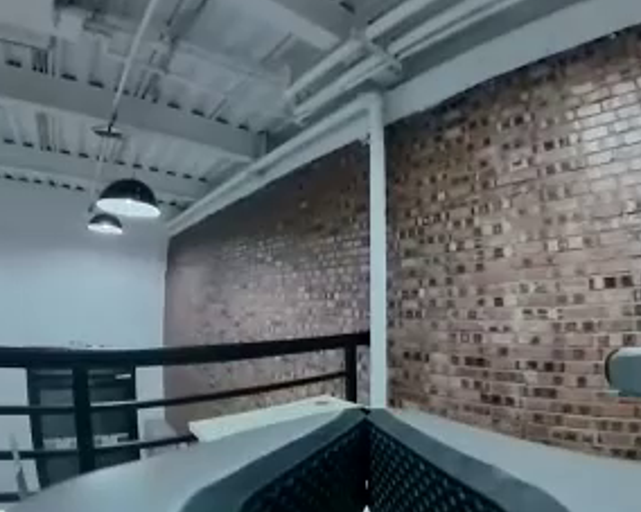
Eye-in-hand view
<question>Estimate the extra distance from the camera to the spot at pixel column 299, row 168 compared with the spot at pixel column 626, row 373. Use meters.</question>
<answer>2.99 meters.</answer>
<question>Tell me: the spot at pixel column 364, row 91 or the spot at pixel column 506, row 143, which is nearer the camera?</question>
<answer>The spot at pixel column 506, row 143.</answer>
<question>The spot at pixel column 348, row 228 — depth, in meters?</question>
<answer>2.47 meters.</answer>
<question>does the spot at pixel column 457, row 210 sit further than 3 meters away from the lens
(yes/no)</question>
<answer>No.</answer>
<question>What's the camera's distance to the spot at pixel column 190, row 120, in meters?</question>
<answer>3.21 meters.</answer>
